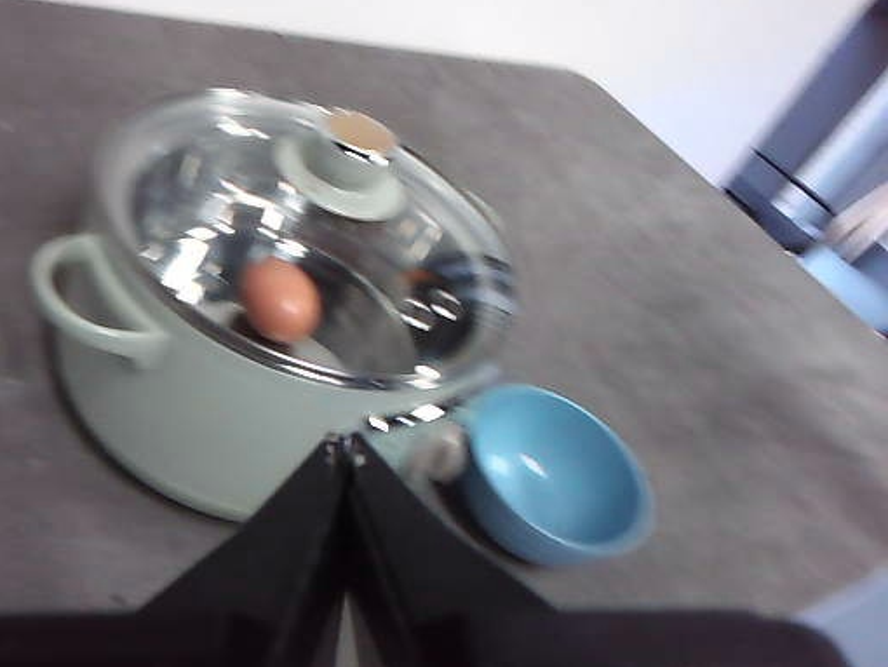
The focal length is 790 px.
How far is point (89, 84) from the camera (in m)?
0.698
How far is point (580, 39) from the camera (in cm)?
117.6
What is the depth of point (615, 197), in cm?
91.6
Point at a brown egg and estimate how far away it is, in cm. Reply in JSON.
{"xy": [282, 302], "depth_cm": 45.2}
